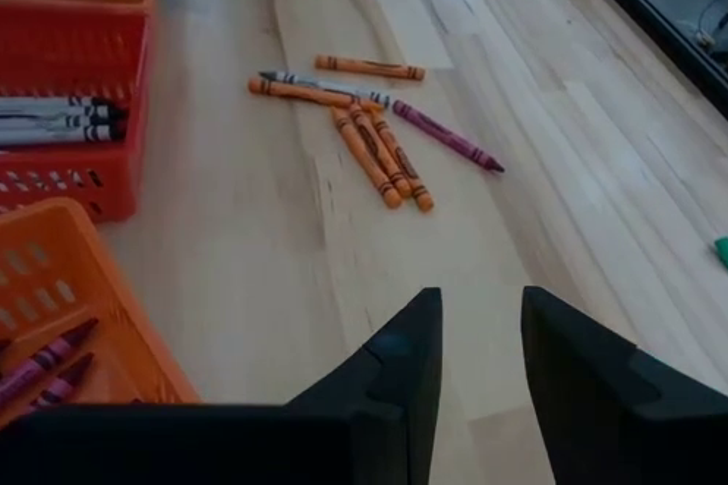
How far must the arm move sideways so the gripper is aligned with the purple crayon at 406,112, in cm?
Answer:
3.1cm left.
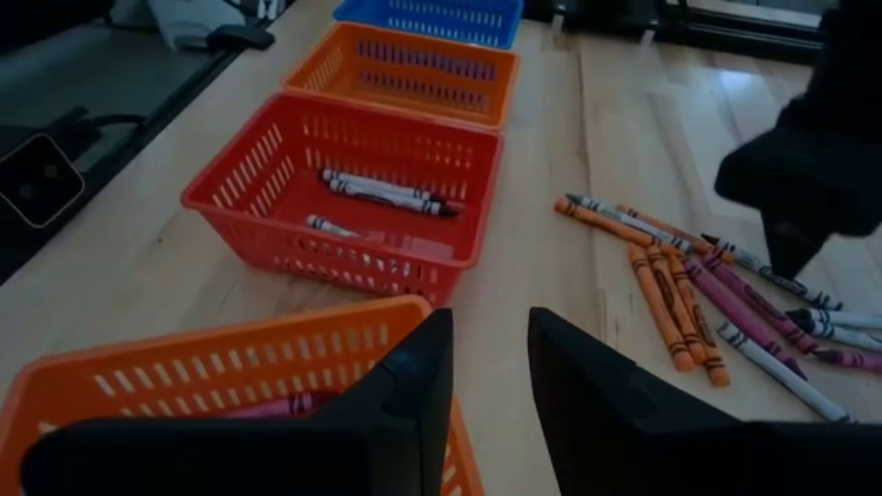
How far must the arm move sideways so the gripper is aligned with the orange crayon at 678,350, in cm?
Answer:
12.0cm right.
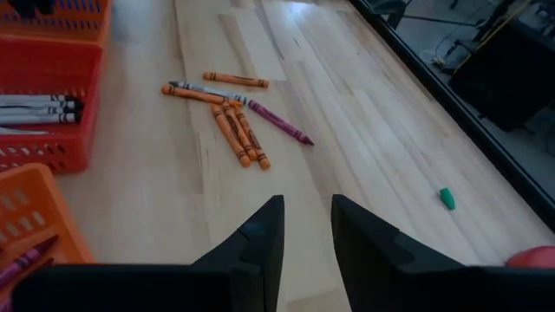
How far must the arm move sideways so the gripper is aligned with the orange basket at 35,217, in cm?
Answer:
17.8cm left.
